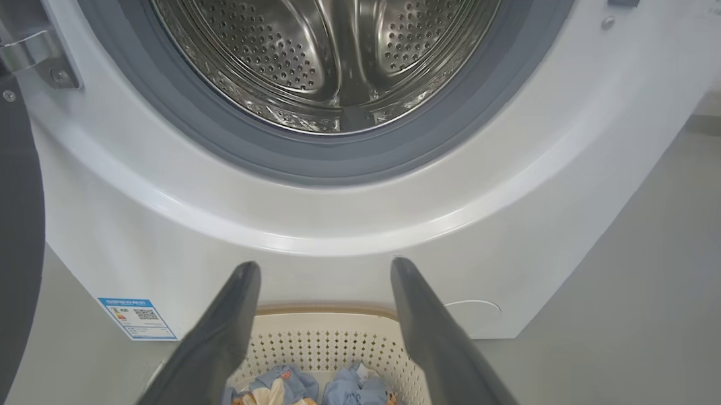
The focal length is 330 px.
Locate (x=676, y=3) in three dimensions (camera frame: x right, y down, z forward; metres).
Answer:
(0.209, -0.132, 0.223)

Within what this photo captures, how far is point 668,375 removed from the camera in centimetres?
48.8

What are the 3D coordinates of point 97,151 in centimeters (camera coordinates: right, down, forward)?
(-22.1, -4.3, 26.0)

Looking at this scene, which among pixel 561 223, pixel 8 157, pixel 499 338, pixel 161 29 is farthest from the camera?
pixel 499 338

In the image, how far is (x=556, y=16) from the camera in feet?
0.763

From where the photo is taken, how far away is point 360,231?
351 mm

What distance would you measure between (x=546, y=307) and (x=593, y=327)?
73 mm

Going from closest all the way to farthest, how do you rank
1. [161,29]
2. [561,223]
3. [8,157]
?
1. [8,157]
2. [161,29]
3. [561,223]

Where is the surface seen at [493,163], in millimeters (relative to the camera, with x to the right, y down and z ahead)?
(120, -35, 309)

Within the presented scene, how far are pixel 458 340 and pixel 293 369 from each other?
16.12 inches

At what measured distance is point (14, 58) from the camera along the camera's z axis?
18.3cm

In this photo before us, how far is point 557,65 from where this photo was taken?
25.8 cm

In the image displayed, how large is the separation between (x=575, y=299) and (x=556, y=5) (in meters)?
0.519

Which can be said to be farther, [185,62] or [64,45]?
[185,62]

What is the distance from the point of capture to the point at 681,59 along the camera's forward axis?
0.790 ft

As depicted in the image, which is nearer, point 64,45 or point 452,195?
point 64,45

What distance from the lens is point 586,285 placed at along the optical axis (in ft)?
1.987

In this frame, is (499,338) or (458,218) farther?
(499,338)

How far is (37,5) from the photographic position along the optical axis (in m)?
0.190

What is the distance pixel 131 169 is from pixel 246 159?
0.337 feet

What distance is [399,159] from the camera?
0.298 meters

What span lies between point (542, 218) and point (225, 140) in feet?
1.004

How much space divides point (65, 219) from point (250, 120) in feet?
0.655
